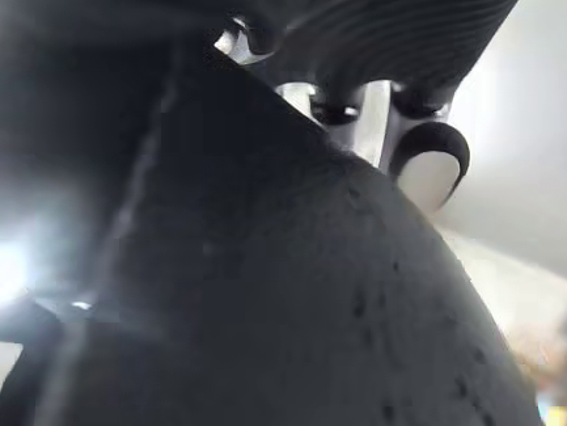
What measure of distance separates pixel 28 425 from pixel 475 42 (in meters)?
0.155

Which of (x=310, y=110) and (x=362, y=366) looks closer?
(x=362, y=366)

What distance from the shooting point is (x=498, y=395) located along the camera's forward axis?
79mm

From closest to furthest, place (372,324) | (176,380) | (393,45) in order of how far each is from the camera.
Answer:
(176,380)
(372,324)
(393,45)

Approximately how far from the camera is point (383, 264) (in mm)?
80

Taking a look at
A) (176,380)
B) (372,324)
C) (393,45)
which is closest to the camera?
(176,380)

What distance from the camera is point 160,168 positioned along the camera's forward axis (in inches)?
2.64

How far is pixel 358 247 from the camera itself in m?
0.079

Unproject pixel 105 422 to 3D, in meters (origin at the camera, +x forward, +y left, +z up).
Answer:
(0.042, 0.020, -0.023)

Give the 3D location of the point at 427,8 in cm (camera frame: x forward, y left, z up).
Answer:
(11.4, -4.0, 5.6)

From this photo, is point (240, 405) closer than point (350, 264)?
Yes

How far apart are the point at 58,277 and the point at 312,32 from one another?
0.315 ft

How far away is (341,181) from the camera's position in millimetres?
88

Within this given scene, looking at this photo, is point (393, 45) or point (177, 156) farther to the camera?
point (393, 45)

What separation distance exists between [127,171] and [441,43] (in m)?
0.107

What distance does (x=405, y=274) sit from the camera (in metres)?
0.082

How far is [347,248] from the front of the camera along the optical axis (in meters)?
0.077

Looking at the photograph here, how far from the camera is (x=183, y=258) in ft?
0.195

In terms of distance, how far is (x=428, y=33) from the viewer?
0.122 meters

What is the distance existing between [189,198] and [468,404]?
0.062 metres

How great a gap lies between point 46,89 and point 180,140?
2.1 centimetres

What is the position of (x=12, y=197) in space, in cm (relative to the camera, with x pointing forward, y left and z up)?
(6.6, 4.5, 0.3)
